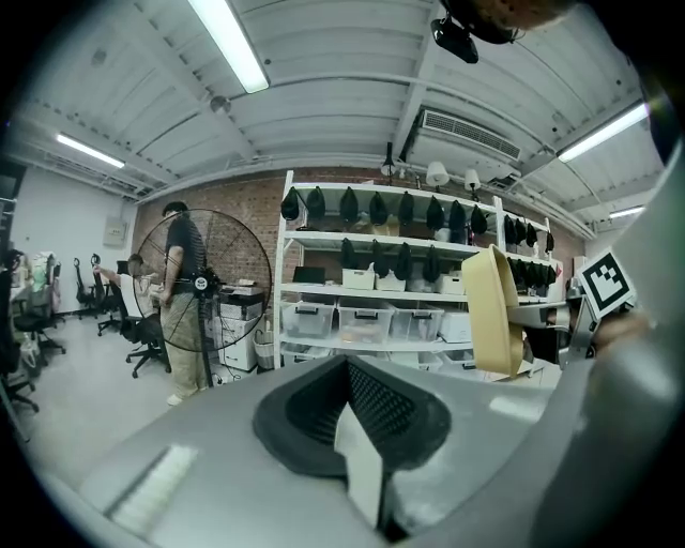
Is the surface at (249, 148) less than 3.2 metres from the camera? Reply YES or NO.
YES
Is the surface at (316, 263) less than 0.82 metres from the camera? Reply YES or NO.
NO
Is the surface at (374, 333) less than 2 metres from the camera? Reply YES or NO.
YES
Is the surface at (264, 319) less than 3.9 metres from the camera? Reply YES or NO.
YES
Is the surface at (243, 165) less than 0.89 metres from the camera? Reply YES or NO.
NO
